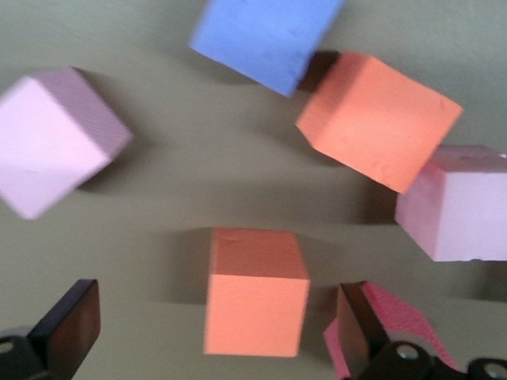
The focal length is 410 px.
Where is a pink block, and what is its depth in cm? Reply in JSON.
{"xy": [470, 206], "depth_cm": 24.4}
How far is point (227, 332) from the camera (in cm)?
25.7
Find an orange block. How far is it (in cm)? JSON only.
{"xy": [371, 119], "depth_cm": 22.7}
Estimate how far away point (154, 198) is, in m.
0.30
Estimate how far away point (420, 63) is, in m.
0.28
